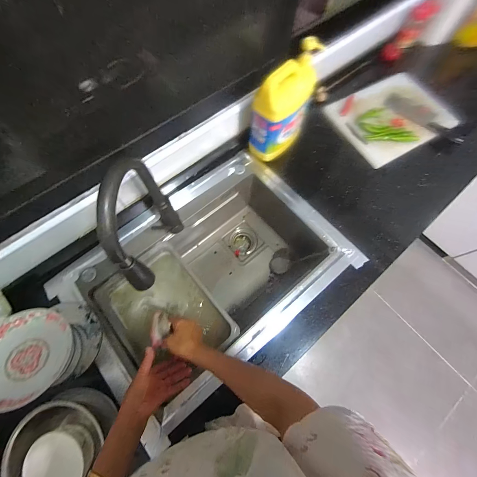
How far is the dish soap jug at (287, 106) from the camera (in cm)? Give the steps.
Opposite edges: (307, 36), (264, 162)
Real size ~ 37.0 cm
Size in pixels = sqrt((307 - 264)**2 + (162 - 36)**2) = 133 px
Focal length ~ 250 px
Distance = focal length * real size / size in pixels = 250 * 37.0 / 133 = 69.5 cm
